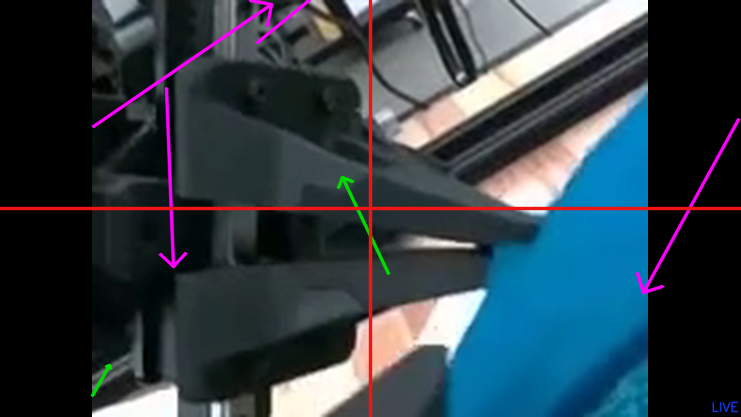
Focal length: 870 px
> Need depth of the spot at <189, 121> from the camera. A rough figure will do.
0.19 m, roughly.
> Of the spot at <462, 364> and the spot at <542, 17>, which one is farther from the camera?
Looks like the spot at <542, 17>.
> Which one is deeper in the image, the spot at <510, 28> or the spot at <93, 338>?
The spot at <510, 28> is farther.
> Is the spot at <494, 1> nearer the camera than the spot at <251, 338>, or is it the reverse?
The spot at <251, 338>.
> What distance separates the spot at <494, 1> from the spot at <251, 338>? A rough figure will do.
3.58 m
